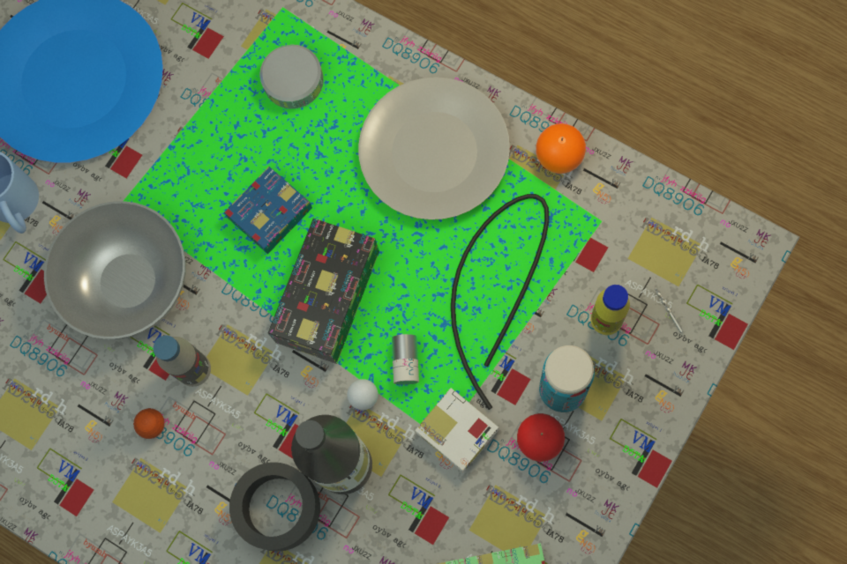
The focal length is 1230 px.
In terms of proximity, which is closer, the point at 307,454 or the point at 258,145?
the point at 307,454

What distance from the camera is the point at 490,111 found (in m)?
1.684

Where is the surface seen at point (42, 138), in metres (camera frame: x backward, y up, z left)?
(-1.720, 0.200, 0.531)

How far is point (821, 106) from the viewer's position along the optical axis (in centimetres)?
245.6

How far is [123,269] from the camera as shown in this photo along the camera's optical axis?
167.2 cm

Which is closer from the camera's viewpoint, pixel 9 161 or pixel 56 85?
pixel 9 161

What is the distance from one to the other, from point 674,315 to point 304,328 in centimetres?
48.3

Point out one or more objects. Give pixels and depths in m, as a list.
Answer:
- ball (148, 423): 1.581 m

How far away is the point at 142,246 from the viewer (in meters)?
1.676

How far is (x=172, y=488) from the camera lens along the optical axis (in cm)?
159.8

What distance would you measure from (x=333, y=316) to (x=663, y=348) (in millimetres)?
431

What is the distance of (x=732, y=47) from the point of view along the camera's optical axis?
8.195ft

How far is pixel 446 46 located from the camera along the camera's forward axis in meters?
2.533

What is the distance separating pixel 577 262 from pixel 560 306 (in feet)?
0.212

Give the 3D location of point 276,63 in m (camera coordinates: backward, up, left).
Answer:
(-1.702, 0.303, 0.203)

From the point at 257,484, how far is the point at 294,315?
22.0 cm

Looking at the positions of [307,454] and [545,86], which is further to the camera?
[545,86]

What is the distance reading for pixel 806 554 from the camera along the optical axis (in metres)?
2.241
